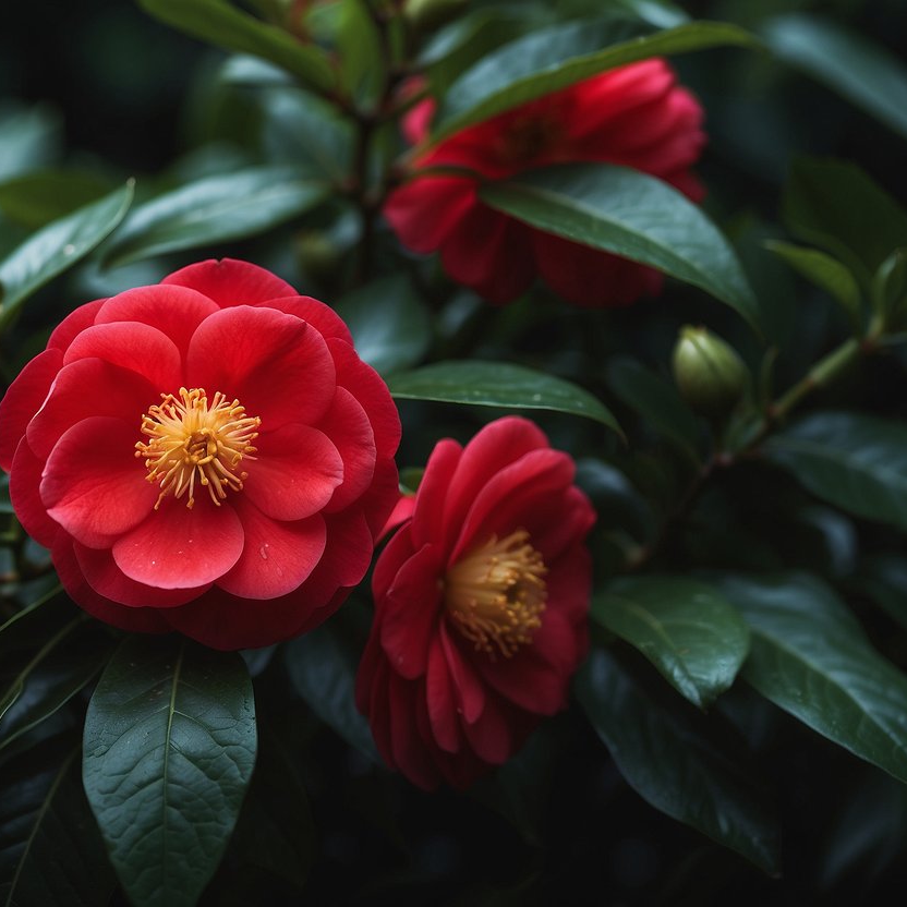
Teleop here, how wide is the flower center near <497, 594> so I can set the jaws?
Roughly 2.7 centimetres
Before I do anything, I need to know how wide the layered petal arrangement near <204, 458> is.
Roughly 8.2 centimetres
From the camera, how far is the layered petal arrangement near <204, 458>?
Roughly 32.4 centimetres
